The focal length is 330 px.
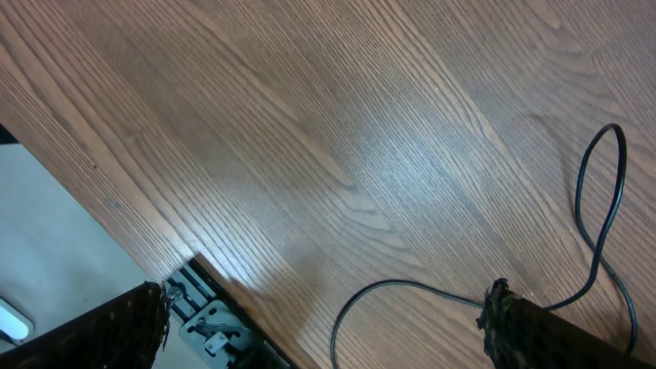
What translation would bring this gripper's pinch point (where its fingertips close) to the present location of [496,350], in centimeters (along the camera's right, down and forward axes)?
(4.8, 1.2, -0.3)

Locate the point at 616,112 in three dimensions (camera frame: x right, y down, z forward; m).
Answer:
(0.322, -0.082, 0.369)

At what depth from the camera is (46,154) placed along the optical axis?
1.271 ft

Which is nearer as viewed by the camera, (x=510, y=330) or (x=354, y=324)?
(x=510, y=330)

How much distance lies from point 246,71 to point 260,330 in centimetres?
31.4

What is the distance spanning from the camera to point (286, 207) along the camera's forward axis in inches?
15.47

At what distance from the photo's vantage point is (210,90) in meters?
0.37

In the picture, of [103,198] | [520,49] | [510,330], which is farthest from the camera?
[103,198]

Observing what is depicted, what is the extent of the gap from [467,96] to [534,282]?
9.40 inches

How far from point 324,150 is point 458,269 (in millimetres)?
216

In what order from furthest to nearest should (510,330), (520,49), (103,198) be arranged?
(103,198) → (520,49) → (510,330)

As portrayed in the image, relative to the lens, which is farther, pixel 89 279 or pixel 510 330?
pixel 89 279

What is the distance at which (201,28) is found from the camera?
0.36 metres

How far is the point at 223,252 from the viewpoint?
40.3 cm

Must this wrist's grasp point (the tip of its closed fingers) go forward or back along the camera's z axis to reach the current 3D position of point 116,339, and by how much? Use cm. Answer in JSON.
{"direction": "back", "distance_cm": 2.0}

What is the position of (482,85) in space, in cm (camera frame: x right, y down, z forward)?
(17.0, -11.1, 36.8)

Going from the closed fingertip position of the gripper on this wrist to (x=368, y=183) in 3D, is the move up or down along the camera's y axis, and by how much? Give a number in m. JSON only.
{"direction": "up", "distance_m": 0.035}

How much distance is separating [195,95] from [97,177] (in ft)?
0.51

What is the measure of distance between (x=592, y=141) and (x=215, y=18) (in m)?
0.44

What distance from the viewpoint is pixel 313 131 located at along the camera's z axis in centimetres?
37.9

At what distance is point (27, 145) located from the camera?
385 millimetres

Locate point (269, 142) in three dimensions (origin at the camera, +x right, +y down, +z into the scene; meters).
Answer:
(-0.069, -0.049, 0.382)

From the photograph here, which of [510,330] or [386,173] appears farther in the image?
[386,173]

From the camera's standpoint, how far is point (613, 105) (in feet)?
1.21

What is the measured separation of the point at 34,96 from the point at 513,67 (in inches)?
21.32

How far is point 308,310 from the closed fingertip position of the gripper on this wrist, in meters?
0.34

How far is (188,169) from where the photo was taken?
38.8 centimetres
